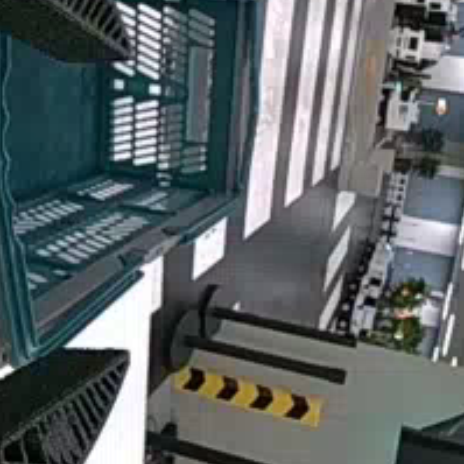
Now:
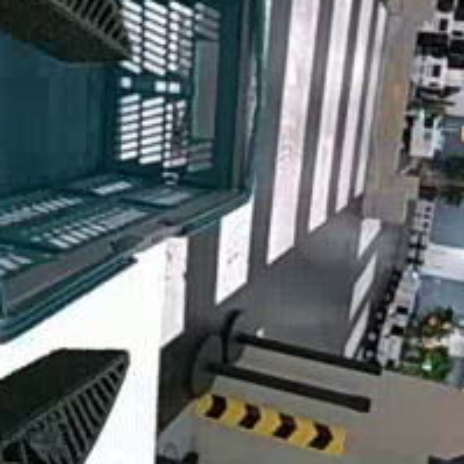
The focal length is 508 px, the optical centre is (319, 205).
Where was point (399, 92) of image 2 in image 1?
[376, 64]
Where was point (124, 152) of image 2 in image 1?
[118, 153]
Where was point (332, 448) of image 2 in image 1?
[308, 418]
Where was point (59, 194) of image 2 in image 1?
[58, 200]
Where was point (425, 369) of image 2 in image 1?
[397, 338]
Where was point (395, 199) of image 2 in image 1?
[370, 172]
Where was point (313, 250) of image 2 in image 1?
[289, 223]
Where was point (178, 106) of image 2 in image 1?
[172, 109]
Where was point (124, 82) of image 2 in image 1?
[117, 85]
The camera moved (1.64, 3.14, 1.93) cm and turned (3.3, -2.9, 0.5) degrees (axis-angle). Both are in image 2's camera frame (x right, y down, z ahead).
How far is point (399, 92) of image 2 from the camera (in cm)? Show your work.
Match in image 1: (376, 64)
Lens distortion: small
Corrected for the turn = (376, 64) rotated by (-3.3, 2.9, -0.5) degrees = (400, 94)
Parallax in y = 94 − 92 = 2 px, too small to triangulate
Depth by eye ≈ 734.0 cm
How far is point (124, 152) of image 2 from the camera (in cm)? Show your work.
Match in image 1: (118, 153)
Lens distortion: small
Corrected for the turn = (118, 153) rotated by (-3.3, 2.9, -0.5) degrees = (148, 185)
Parallax in y = 185 − 152 = 33 px
Pixels from centre = 185 − 205 = -20 px
Depth = (focal length × move down − pixels from centre × move ahead) ÷ parallax = (508 × 3.14 − (-20) × 1.93) ÷ 33 = (1595.12 − (-38.6)) ÷ 33 = 1633.72 ÷ 33 = 49.5 cm
